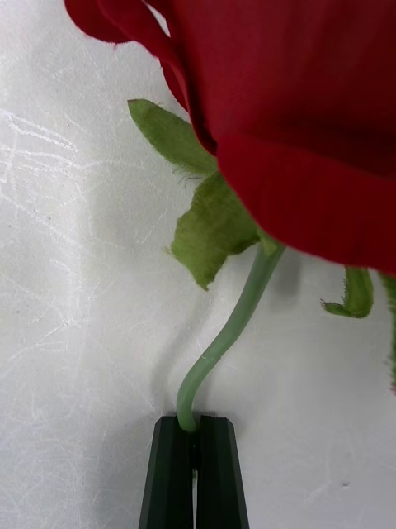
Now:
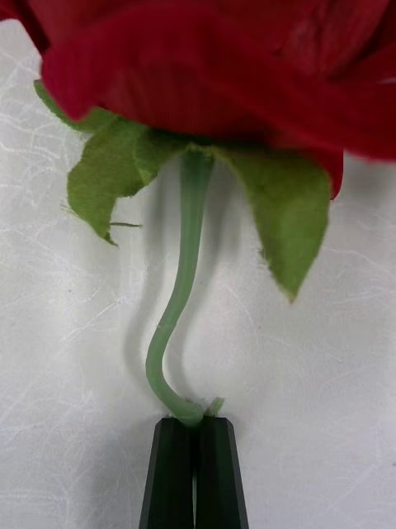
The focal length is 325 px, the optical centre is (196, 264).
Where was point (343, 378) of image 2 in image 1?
[291, 401]
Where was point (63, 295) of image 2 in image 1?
[11, 316]
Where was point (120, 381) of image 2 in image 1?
[69, 399]
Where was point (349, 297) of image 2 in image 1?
[297, 323]
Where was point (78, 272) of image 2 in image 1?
[26, 294]
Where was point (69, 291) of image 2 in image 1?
[18, 312]
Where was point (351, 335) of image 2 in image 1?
[298, 360]
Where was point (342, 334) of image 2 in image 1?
[290, 359]
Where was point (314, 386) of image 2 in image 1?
[262, 409]
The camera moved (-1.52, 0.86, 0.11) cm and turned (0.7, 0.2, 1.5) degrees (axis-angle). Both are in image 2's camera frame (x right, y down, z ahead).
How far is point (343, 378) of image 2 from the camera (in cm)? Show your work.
In image 1: (291, 401)
Lens distortion: small
Without the rotation = (291, 401) rotated by (-0.7, -0.2, -1.5) degrees = (294, 403)
Disparity in x = 294 − 343 = -49 px
Pixels from centre = 294 − 196 = 98 px
Depth = (focal length × move right − pixels from centre × move ahead) ÷ disparity = (325 × (-1.52) − 98 × 0.11) ÷ (-49) = (-494 − 10.78) ÷ (-49) = -504.78 ÷ (-49) = 10.3 cm
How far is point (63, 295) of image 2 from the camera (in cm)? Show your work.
In image 1: (11, 316)
Lens distortion: small
Without the rotation = (11, 316) rotated by (-0.7, -0.2, -1.5) degrees = (11, 325)
Disparity in x = 11 − 63 = -52 px
Pixels from centre = 11 − 196 = -185 px
Depth = (focal length × move right − pixels from centre × move ahead) ÷ disparity = (325 × (-1.52) − (-185) × 0.11) ÷ (-52) = (-494 − (-20.35)) ÷ (-52) = -473.65 ÷ (-52) = 9.1 cm
